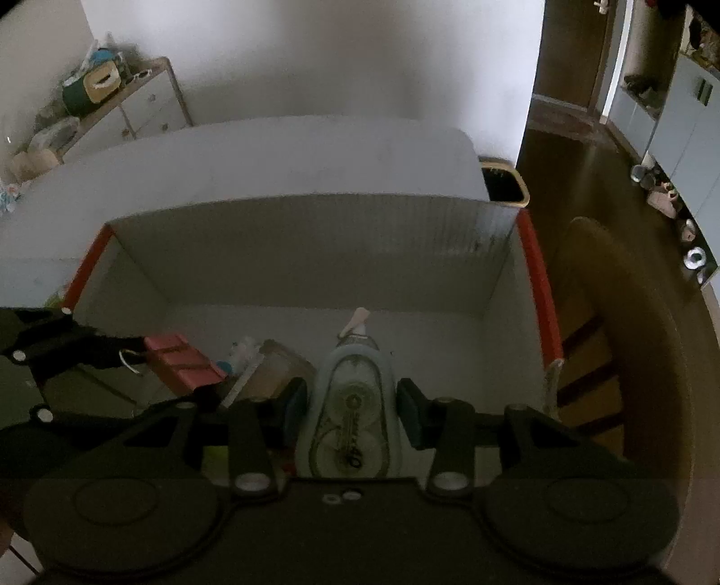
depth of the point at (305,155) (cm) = 36
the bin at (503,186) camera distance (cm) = 96
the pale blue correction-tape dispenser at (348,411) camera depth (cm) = 11
